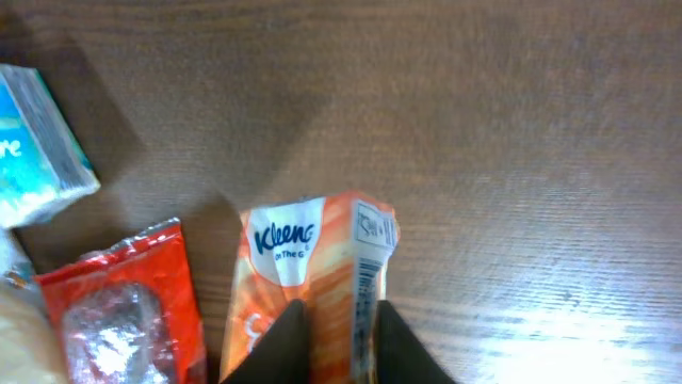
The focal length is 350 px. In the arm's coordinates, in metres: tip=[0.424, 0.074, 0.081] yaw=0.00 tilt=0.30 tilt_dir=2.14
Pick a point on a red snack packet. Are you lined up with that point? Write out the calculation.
Red snack packet: at (119, 294)
Going straight down, the gripper lands at: (337, 317)
Gap right in the image: about -0.133 m
Gap up in the image: about -0.039 m (measured parallel to the ground, though from here the point appears above the landing spot)
Image right, in the arm's axes = (cos(yaw), sin(yaw)) = (cos(0.00), sin(0.00)) = (1.000, 0.000)
Image up, in the arm's axes = (-sin(yaw), cos(yaw)) = (0.000, 1.000)
Move = gap right * image right + gap up * image up = -0.133 * (1.000, 0.000) + (-0.039) * (0.000, 1.000) = (-0.133, -0.039) m
Target = tip + move = (0.424, 0.074) + (-0.133, -0.039) = (0.291, 0.035) m
Distance to move = sqrt((-0.133)^2 + (-0.039)^2) = 0.139 m
Lined up (within 0.02 m)? 0.139 >= 0.02, so no
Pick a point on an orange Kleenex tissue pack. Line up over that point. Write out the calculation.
Orange Kleenex tissue pack: at (318, 243)
Going straight down, the gripper lands at: (337, 317)
Gap right in the image: about -0.004 m
Gap up in the image: about 0.024 m
Image right, in the arm's axes = (cos(yaw), sin(yaw)) = (cos(0.00), sin(0.00)) = (1.000, 0.000)
Image up, in the arm's axes = (-sin(yaw), cos(yaw)) = (0.000, 1.000)
Move = gap right * image right + gap up * image up = -0.004 * (1.000, 0.000) + 0.024 * (0.000, 1.000) = (-0.004, 0.024) m
Target = tip + move = (0.424, 0.074) + (-0.004, 0.024) = (0.420, 0.098) m
Distance to move = sqrt((-0.004)^2 + 0.024^2) = 0.024 m
Lined up already (within 0.02 m)? 0.024 >= 0.02, so no
